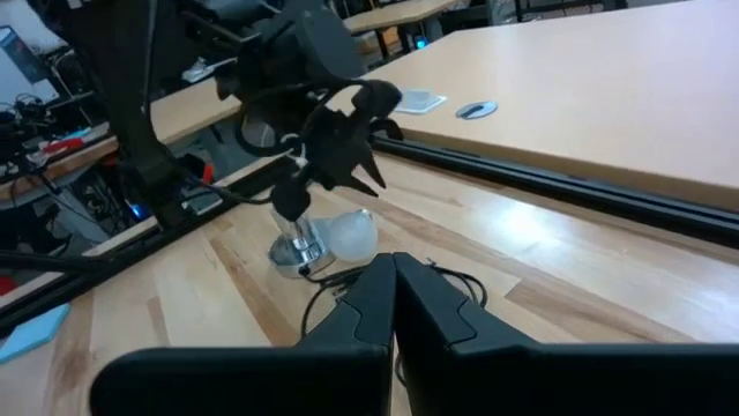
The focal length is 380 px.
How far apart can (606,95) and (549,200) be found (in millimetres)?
295

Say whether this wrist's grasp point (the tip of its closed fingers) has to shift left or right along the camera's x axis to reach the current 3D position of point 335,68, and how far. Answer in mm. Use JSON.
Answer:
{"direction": "left", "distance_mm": 37}

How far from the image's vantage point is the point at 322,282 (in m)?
0.432

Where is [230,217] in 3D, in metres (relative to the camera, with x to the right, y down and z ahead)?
(-0.242, 0.023, 0.663)

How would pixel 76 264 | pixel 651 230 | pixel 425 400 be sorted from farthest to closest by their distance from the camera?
pixel 76 264 > pixel 651 230 > pixel 425 400

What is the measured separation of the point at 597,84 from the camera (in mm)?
640

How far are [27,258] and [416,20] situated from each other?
248.2 cm

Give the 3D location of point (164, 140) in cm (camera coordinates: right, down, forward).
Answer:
(-79.8, -25.3, 147.0)

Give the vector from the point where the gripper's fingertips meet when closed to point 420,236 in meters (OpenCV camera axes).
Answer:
(0.053, 0.019, 0.338)

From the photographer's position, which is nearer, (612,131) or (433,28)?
(612,131)

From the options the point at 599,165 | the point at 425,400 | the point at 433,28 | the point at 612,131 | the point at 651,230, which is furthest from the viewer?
the point at 433,28

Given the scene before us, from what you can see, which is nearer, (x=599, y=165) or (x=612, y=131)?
(x=599, y=165)

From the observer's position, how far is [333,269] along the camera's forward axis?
44.6 cm

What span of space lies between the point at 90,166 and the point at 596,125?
6.820ft

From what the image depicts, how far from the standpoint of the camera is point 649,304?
28.5 centimetres

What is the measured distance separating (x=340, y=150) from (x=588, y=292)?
0.249 metres

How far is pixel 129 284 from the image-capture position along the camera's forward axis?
0.571 meters

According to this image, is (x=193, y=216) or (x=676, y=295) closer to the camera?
(x=676, y=295)

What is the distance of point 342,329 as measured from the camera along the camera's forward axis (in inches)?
2.49

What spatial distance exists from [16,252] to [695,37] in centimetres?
119.4

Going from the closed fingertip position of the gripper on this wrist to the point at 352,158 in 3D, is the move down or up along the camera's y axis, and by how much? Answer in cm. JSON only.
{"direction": "up", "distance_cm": 6.3}

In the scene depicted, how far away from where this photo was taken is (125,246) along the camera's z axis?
64.7cm

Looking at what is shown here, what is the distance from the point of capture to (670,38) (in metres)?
0.719

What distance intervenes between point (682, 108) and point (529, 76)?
32.2 cm

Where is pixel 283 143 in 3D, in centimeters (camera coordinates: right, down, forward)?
(-8.6, -6.3, 38.6)

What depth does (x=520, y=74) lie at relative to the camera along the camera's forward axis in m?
0.800

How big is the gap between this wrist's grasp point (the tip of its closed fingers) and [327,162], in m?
0.289
